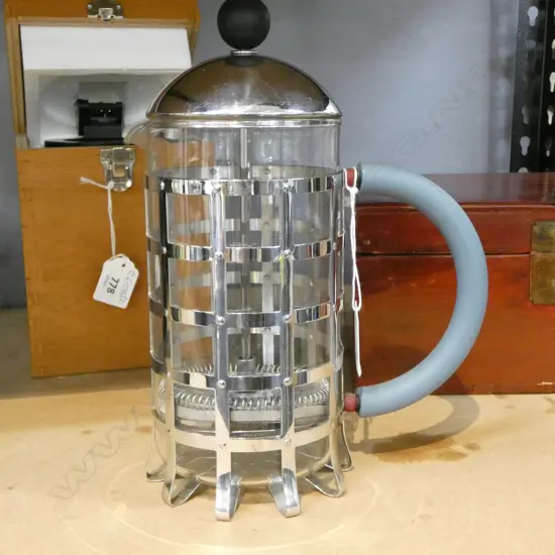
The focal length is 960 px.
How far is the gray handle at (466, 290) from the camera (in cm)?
50.0
